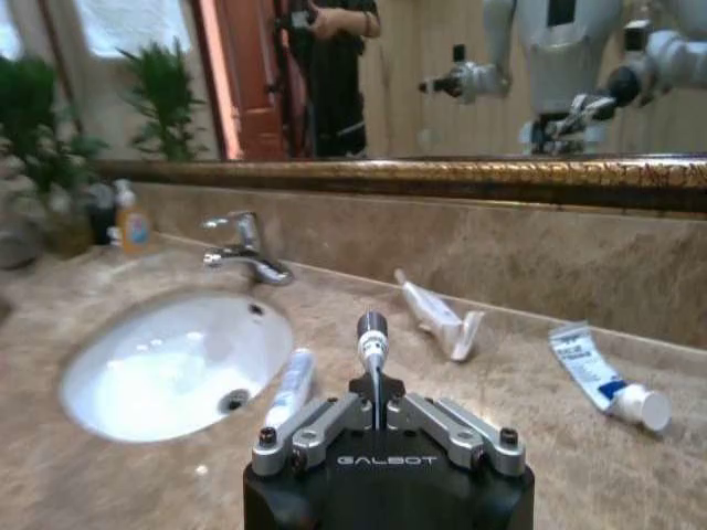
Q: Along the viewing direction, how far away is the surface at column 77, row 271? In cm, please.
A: Roughly 99.1 cm
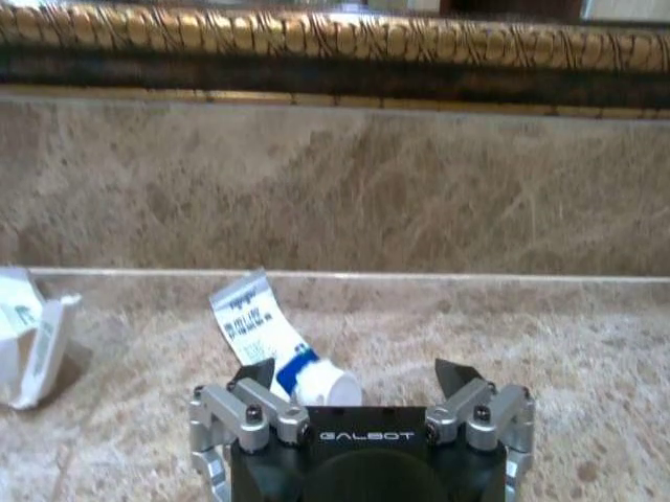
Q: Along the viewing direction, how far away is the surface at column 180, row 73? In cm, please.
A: Roughly 27.5 cm
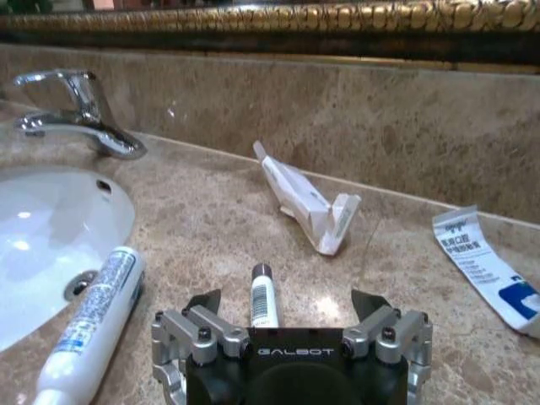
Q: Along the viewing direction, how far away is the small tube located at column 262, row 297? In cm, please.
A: Roughly 24.5 cm
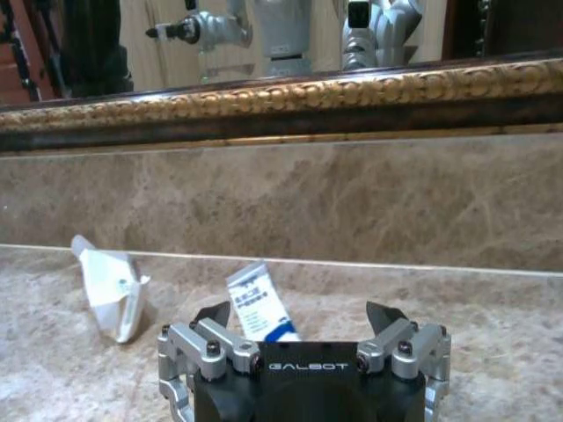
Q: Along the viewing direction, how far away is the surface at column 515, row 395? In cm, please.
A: Roughly 23.5 cm
